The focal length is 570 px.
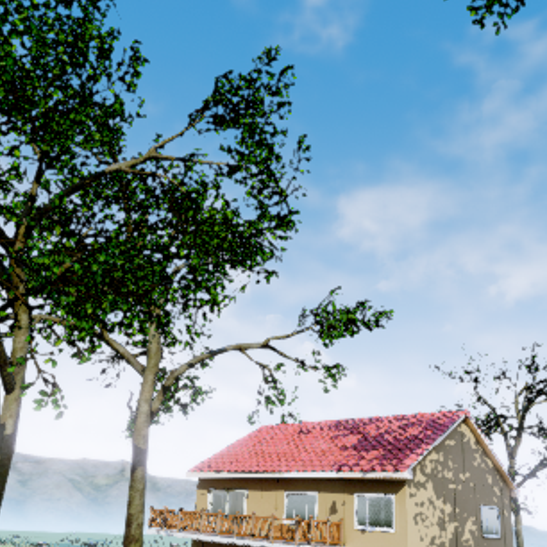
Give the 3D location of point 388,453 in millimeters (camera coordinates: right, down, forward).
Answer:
(4981, 7822, 24227)

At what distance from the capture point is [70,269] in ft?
77.2

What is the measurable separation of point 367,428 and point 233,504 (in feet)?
31.5

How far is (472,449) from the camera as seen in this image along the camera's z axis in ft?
88.5

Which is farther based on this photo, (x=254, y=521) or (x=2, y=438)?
(x=254, y=521)

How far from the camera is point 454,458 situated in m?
25.5

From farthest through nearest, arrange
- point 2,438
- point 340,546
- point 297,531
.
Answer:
point 340,546 > point 297,531 > point 2,438

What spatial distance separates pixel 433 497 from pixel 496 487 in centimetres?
631

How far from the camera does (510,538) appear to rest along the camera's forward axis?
2774 centimetres

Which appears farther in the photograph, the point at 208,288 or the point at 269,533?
the point at 269,533

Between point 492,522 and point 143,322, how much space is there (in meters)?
19.8

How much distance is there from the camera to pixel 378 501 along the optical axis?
2289cm

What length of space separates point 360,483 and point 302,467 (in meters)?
2.97

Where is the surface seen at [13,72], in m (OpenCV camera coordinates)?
(-7.62, -5.83, 17.19)

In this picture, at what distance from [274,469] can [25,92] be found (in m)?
18.7

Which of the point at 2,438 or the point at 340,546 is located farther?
the point at 340,546

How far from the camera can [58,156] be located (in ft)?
66.0

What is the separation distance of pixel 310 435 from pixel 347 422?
2.15 m

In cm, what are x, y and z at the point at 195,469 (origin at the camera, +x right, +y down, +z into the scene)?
(-421, 1075, 3063)

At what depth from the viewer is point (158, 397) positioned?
33610 millimetres

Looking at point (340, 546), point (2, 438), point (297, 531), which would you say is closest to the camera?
point (2, 438)

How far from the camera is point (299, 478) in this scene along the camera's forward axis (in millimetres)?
25961

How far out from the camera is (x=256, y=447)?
30.7 meters
